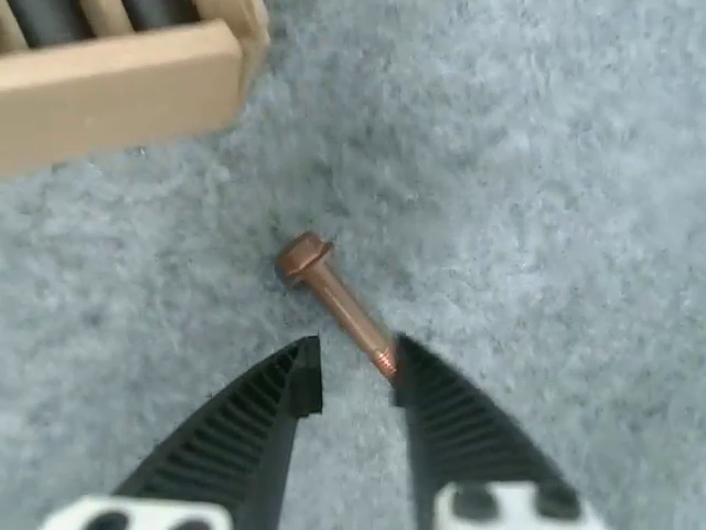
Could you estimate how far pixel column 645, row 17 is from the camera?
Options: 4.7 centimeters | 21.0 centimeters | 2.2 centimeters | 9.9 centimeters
21.0 centimeters

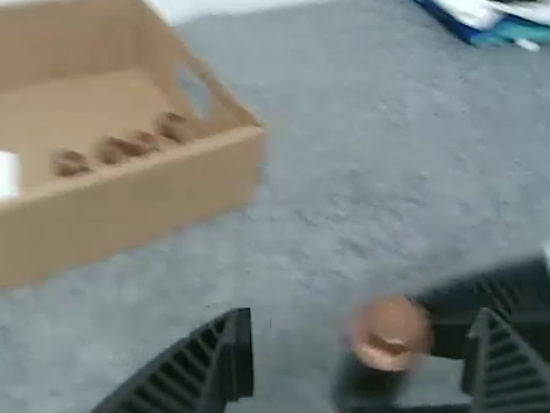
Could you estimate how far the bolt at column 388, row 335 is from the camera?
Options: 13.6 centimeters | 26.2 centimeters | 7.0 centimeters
13.6 centimeters

